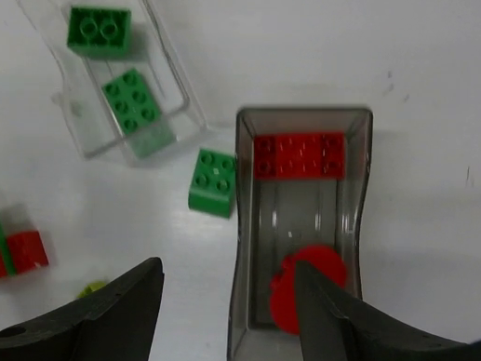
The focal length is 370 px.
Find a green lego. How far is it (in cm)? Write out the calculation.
Location: (212, 183)
Edges: (207, 212), (221, 154)
Size in the image = sqrt((221 - 207)^2 + (212 - 154)^2) = 60 px
True size ≈ 4.5 cm
Distance from the camera = focal length * true size / size in the image = 370 * 4.5 / 60 = 27.8 cm
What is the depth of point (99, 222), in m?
0.302
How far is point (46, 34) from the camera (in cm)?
30.7
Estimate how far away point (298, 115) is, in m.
0.225
